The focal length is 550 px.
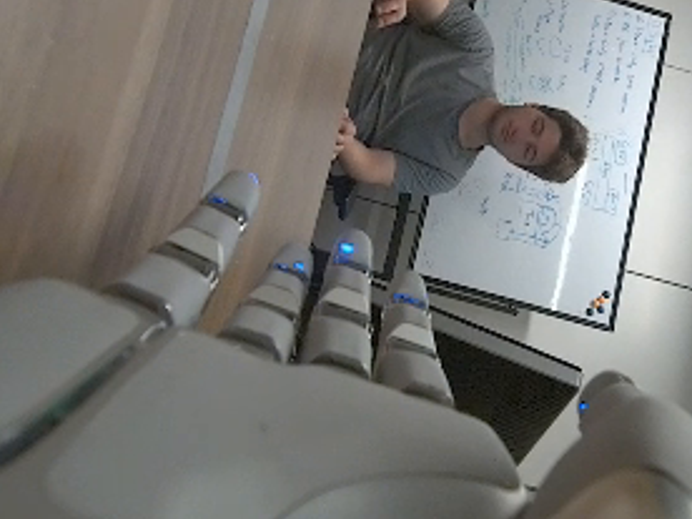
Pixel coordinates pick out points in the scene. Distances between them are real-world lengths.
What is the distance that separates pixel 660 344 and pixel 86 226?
237.8cm

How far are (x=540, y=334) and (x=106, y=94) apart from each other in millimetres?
2200

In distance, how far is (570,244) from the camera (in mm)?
1922

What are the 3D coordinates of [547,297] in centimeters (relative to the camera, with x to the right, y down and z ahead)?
(73.7, 12.7, 192.3)

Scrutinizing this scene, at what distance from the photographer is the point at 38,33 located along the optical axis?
14.5 cm

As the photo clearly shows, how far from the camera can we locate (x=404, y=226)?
80.21 inches

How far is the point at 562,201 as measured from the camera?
193.1 cm

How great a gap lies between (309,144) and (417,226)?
5.256ft

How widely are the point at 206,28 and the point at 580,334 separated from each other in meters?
2.21

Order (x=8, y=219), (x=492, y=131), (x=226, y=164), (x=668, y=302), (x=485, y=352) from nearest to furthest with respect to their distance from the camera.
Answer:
(x=8, y=219), (x=226, y=164), (x=485, y=352), (x=492, y=131), (x=668, y=302)

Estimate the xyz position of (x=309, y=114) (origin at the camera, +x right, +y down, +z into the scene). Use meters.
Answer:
(-0.023, -0.096, 0.402)

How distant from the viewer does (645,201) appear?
2126mm

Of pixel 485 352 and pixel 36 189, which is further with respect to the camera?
pixel 485 352

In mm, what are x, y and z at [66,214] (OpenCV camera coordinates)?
(-76, -12, 173)

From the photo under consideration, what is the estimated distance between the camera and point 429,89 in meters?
1.53

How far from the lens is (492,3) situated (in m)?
2.03

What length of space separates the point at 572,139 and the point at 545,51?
0.81 metres

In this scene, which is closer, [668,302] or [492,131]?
[492,131]

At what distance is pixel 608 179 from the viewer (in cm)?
192.0

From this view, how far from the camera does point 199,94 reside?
0.760 feet

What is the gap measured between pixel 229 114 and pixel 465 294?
1801 mm

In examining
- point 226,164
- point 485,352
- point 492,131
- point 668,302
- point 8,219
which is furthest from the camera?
point 668,302

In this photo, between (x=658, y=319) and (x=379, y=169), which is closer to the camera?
(x=379, y=169)
